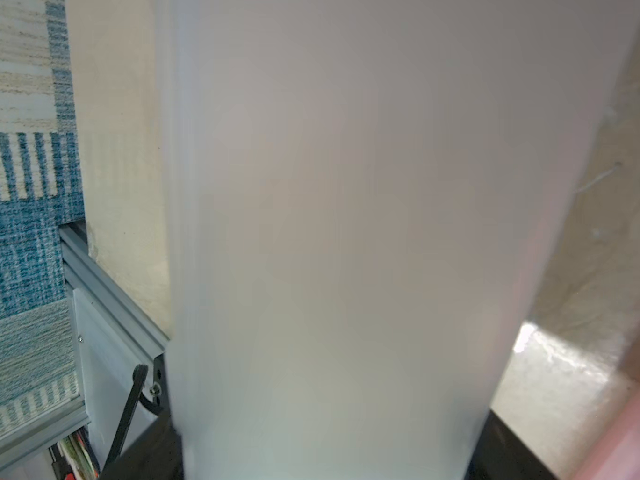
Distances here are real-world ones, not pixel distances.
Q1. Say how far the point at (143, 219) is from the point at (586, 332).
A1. Just about 11.6 in.

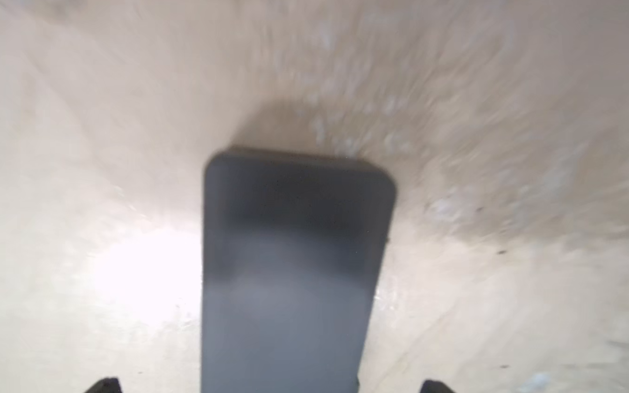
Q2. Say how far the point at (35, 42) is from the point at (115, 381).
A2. Just about 5.0 in.

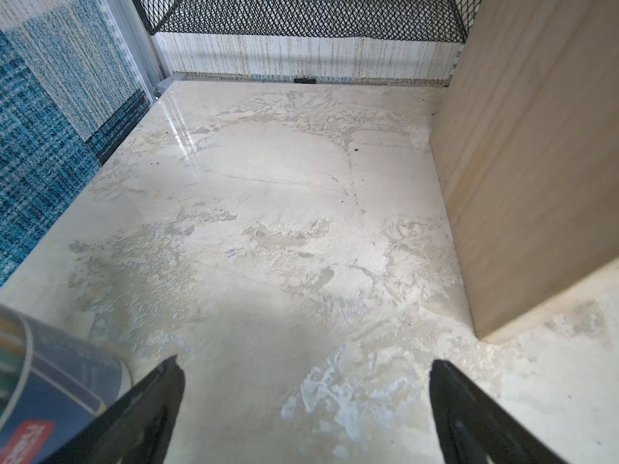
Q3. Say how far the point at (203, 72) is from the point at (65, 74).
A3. Just about 6.5 in.

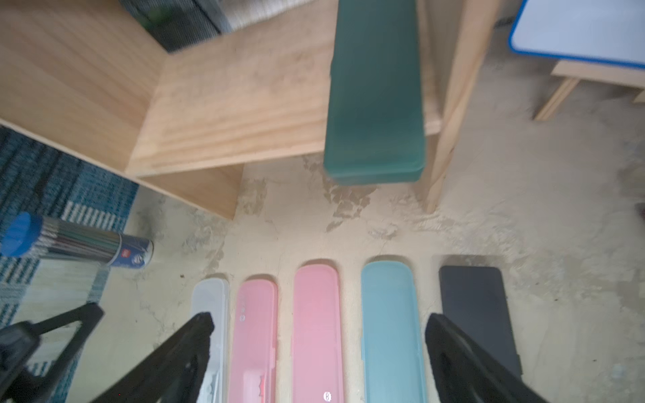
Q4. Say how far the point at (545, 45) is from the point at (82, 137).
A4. Just about 22.6 in.

